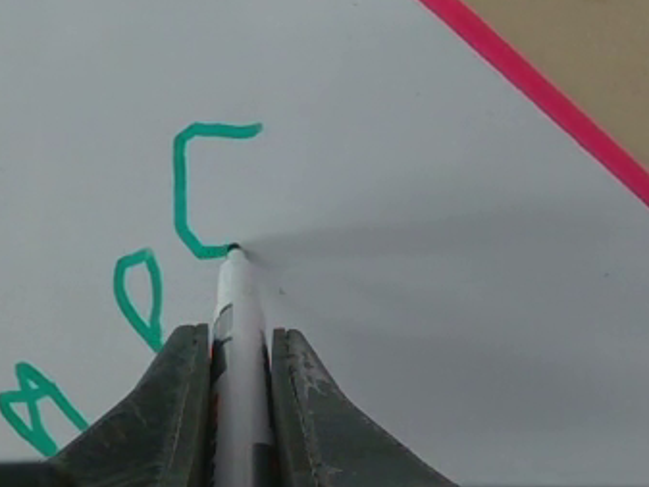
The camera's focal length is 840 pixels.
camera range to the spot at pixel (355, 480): 8.1cm.
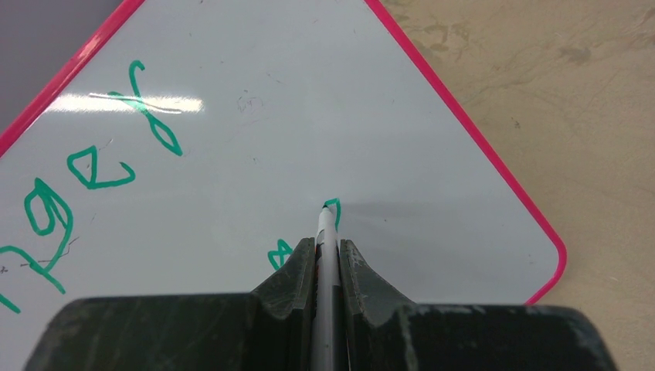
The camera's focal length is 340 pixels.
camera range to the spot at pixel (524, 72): 30.2cm.
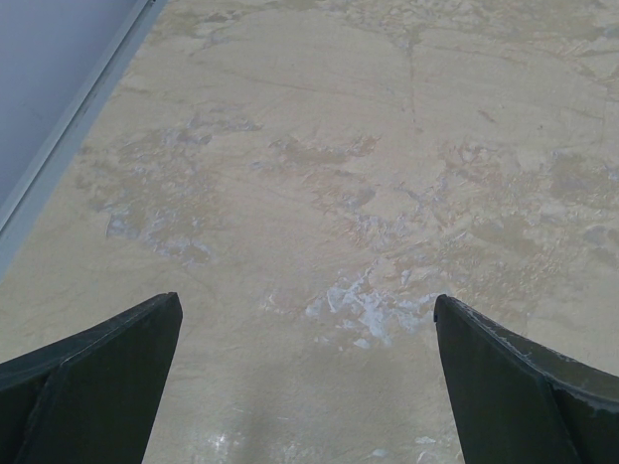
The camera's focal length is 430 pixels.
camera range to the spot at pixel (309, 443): 20.1cm.
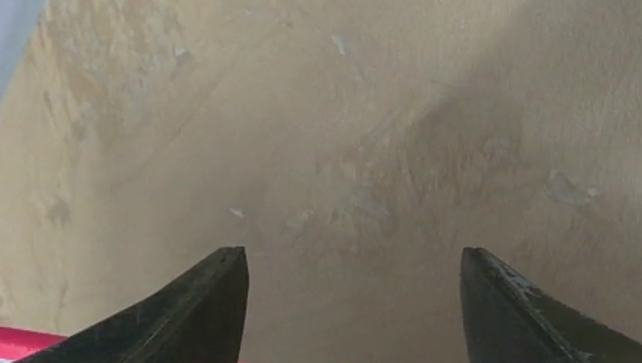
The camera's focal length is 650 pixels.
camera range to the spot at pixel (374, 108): 21.7cm.
